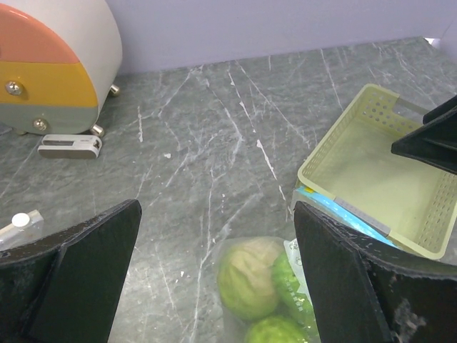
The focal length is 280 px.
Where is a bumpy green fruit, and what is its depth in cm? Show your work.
Position in the image: (275, 329)
Edge pixels: (249, 329), (300, 329)
Size in the image = 300 - 249 = 51 px
Actual size: about 5.8 cm
Depth = focal length * actual size / size in the image = 280 * 5.8 / 51 = 31.8 cm
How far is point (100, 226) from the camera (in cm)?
11.0
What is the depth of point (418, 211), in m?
0.473
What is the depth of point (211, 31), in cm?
64.1
